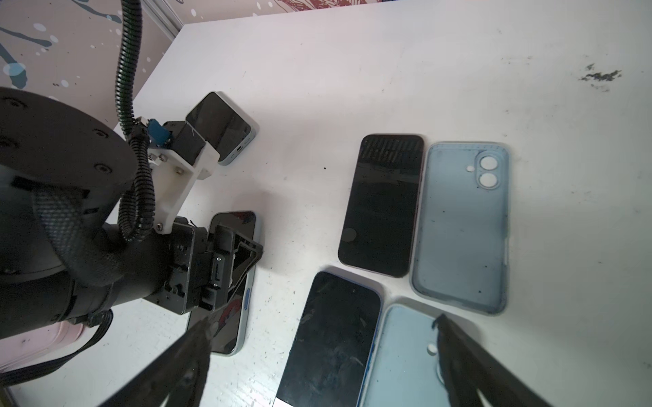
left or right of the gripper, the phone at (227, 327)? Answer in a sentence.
Relative to the gripper, the phone at (227, 327) is on the left.

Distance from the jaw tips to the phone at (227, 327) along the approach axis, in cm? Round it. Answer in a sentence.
The forward offset of the phone at (227, 327) from the gripper's fingertips along the gripper's axis is 10 centimeters.

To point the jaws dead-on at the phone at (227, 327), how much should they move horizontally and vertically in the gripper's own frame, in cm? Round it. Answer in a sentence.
The in-plane displacement from the gripper axis to the phone at (227, 327) amounts to 11 centimeters to the left and 14 centimeters down.

